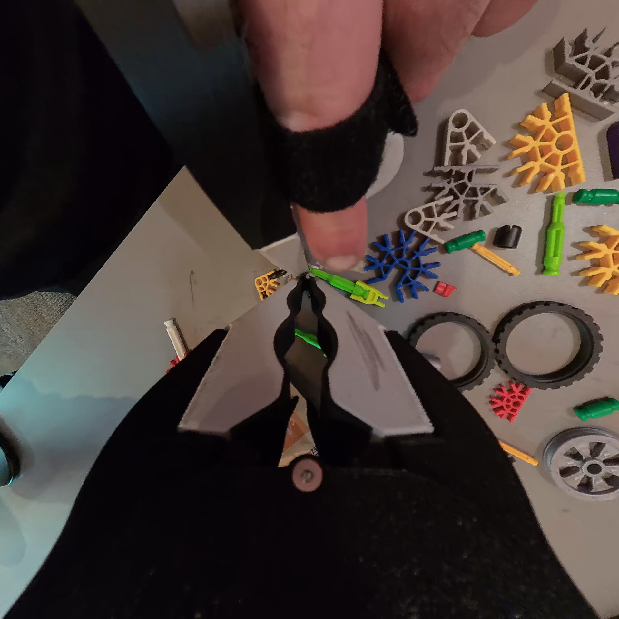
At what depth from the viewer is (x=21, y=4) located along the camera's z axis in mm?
141

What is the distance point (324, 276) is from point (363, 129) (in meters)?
0.097

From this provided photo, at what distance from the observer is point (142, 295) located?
0.595 feet

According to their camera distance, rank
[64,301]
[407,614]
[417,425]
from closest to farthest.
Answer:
1. [407,614]
2. [417,425]
3. [64,301]

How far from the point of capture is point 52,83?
159mm

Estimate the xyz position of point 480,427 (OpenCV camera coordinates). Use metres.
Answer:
(0.043, 0.029, 0.065)

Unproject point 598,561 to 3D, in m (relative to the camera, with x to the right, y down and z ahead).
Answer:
(0.164, 0.143, 0.148)

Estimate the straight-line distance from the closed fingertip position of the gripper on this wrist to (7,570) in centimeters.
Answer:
46.1

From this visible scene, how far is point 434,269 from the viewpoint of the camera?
0.139 meters

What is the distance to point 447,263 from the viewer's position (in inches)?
5.39

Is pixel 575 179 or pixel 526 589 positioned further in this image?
pixel 575 179

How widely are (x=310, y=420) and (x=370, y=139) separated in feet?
0.477

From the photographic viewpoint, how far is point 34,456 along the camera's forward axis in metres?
0.237

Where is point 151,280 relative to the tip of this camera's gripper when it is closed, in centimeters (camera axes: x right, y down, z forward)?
(-10.9, -0.5, 2.5)

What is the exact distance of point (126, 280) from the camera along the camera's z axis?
7.16 inches

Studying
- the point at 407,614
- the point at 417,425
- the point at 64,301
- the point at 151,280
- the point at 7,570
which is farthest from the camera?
the point at 64,301

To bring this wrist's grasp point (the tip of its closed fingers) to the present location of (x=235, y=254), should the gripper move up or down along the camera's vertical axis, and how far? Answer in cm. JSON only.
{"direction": "up", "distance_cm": 1.9}

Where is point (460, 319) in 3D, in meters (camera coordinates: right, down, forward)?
(0.078, 0.005, 0.135)

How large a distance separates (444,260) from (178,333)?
0.563ft

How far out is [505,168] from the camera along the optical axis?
0.406 feet

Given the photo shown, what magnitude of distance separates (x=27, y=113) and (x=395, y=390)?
253mm

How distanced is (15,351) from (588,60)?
1.918m

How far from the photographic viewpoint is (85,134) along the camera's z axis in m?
0.180

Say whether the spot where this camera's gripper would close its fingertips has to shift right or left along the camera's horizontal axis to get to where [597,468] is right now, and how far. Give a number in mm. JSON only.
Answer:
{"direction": "right", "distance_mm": 150}

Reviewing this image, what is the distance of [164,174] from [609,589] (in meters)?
0.432

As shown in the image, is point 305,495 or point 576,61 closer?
point 305,495
